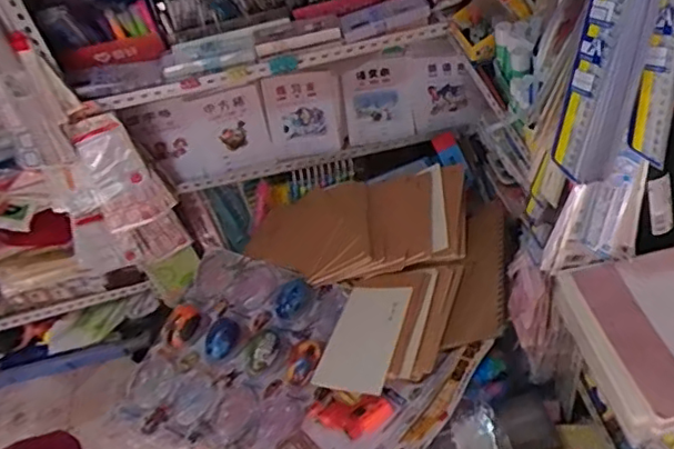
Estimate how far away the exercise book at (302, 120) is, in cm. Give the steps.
Edge pixels: (299, 72), (310, 155)
Physical span ≈ 19.3 cm
Span in pixels = sqrt((310 - 299)^2 + (155 - 72)^2) = 84 px
Focal length ≈ 620 px
Depth = focal length * physical span / span in pixels = 620 * 19.3 / 84 = 142.5 cm
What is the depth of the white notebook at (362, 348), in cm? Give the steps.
Edge pixels: (376, 288), (345, 391)
Physical span ≈ 20.0 cm
Span in pixels = sqrt((376 - 345)^2 + (391 - 288)^2) = 108 px
Depth = focal length * physical span / span in pixels = 620 * 20.0 / 108 = 114.8 cm
